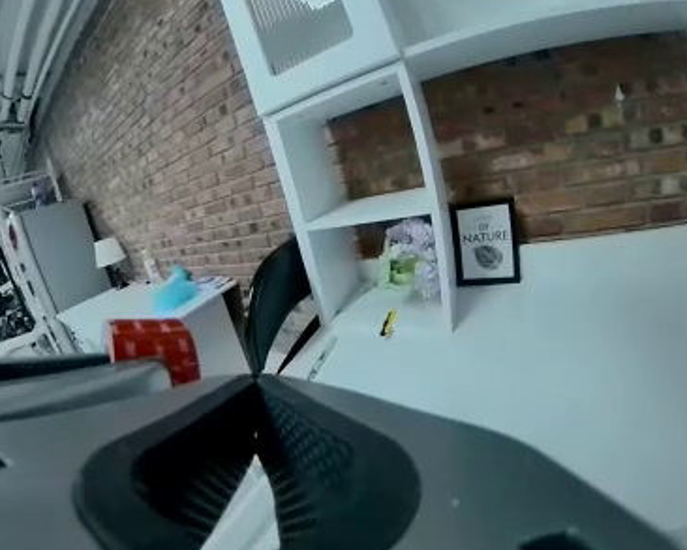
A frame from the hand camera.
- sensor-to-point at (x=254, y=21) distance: 0.42 metres.
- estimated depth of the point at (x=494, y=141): 0.66 metres.
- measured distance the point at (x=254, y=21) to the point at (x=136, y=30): 1.11 metres.
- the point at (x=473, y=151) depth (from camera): 0.68 metres.
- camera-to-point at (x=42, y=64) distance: 0.92 metres.
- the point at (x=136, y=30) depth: 0.82 metres.
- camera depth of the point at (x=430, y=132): 0.57 metres.
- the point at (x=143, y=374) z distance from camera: 0.09 metres.
